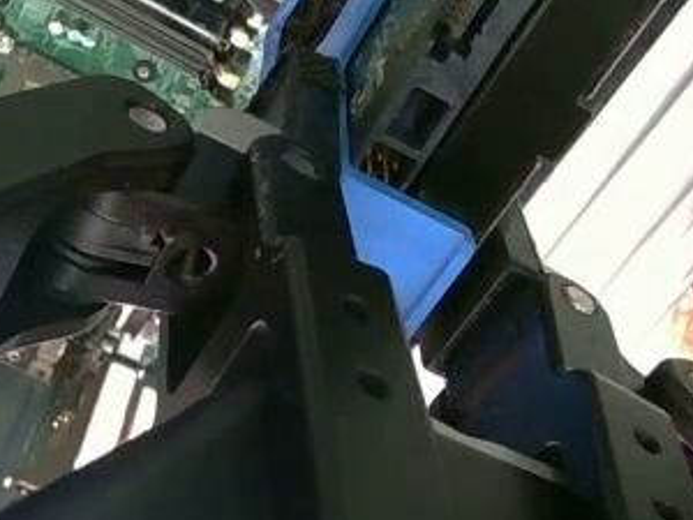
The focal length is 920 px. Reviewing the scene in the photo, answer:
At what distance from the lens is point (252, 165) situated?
4.30 inches

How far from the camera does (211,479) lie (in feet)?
0.245

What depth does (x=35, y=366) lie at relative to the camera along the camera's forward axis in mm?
486

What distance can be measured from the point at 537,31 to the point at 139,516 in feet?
0.269

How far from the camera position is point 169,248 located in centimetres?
10.7

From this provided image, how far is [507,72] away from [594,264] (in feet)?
1.331

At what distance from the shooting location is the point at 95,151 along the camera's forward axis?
9.7 centimetres

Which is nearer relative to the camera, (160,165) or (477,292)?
(160,165)

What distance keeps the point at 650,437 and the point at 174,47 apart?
1.184 feet

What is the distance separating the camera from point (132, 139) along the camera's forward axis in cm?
10.2

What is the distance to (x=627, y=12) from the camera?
0.379 feet

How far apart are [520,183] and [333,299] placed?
0.049m

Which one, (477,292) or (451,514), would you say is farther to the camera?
(477,292)

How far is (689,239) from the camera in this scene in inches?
19.75

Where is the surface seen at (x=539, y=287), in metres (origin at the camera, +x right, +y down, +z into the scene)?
(0.026, 0.004, 0.126)

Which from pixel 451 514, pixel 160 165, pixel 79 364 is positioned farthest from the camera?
pixel 79 364

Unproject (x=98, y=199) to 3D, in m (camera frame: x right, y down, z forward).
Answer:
(-0.027, -0.007, 0.100)

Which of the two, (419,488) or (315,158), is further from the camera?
(315,158)

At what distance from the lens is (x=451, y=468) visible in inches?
3.43

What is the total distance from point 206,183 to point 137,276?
1.4 cm

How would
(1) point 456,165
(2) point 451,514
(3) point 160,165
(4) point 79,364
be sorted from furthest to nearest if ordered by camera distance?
(4) point 79,364, (1) point 456,165, (3) point 160,165, (2) point 451,514

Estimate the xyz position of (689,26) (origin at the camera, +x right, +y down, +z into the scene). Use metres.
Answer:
(0.166, -0.113, 0.438)

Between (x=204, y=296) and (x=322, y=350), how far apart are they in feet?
0.104
